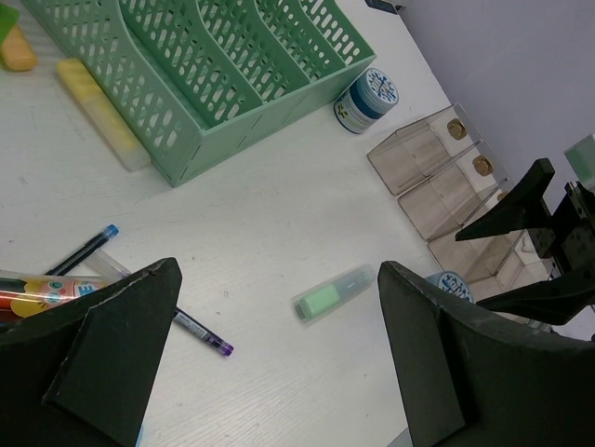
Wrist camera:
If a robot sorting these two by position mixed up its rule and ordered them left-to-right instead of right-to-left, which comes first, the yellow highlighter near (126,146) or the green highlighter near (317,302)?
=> the yellow highlighter
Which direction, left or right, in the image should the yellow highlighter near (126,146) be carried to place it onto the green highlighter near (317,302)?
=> right
